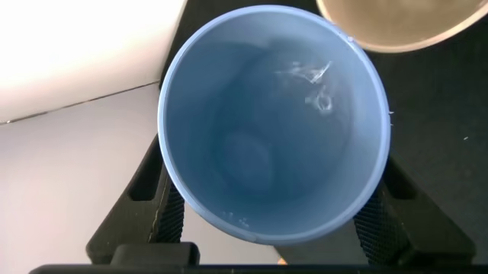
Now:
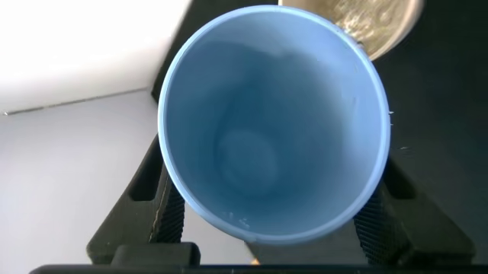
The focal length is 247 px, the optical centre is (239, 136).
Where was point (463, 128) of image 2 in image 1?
out of view
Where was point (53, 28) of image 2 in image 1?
[44, 24]
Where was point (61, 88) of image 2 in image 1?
[63, 90]
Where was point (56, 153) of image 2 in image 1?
[65, 159]
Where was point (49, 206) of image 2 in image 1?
[63, 216]
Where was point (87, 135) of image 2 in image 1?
[95, 138]
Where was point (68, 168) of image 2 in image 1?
[79, 175]
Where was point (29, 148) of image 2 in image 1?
[37, 157]
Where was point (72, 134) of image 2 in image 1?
[79, 138]
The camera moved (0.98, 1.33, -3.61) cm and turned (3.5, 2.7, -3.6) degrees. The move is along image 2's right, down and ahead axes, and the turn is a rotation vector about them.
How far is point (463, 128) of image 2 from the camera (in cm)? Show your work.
Match in image 1: out of view, so can't triangulate
Depth by eye: about 19.8 cm
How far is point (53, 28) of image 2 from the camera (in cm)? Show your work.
Match in image 1: (44, 24)
Lens distortion: small
With the camera's turn undone = (44, 24) rotated by (-3.5, -2.7, 3.6) degrees = (37, 25)
Parallax in x = 37 - 53 = -16 px
Pixels from centre = 37 - 239 = -202 px
Depth = (focal length * move right - pixels from centre * move ahead) / parallax = (247 * 0.98 - (-202) * (-3.61)) / (-16) = (242.06 - 729.22) / (-16) = -487.16 / (-16) = 30.4 cm
